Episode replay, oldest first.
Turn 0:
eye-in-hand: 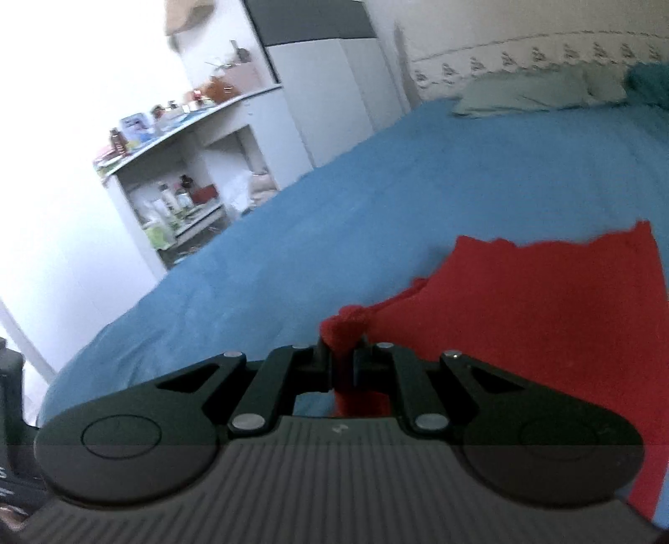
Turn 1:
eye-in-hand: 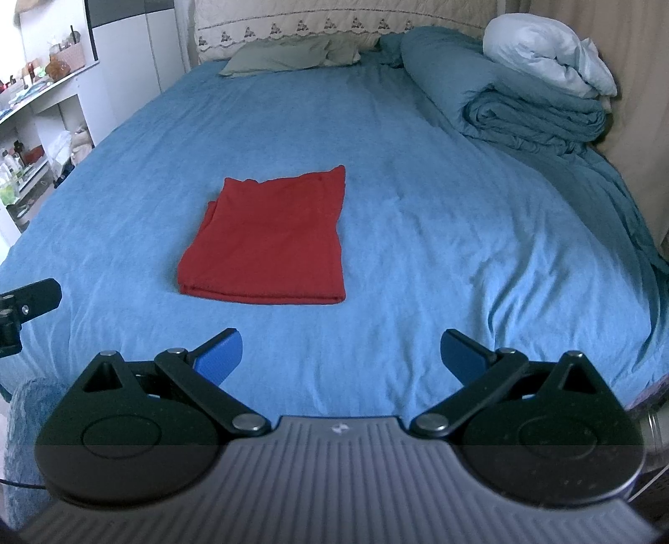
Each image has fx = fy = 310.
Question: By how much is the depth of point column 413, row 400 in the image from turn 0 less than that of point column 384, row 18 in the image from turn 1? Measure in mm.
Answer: 1188

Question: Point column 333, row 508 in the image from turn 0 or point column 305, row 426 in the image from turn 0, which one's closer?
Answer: point column 333, row 508 in the image from turn 0

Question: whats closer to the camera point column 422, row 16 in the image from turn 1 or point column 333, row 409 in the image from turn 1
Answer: point column 333, row 409 in the image from turn 1

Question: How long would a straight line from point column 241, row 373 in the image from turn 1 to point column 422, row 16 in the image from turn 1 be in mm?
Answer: 1882

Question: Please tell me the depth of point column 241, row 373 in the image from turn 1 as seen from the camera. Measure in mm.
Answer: 378

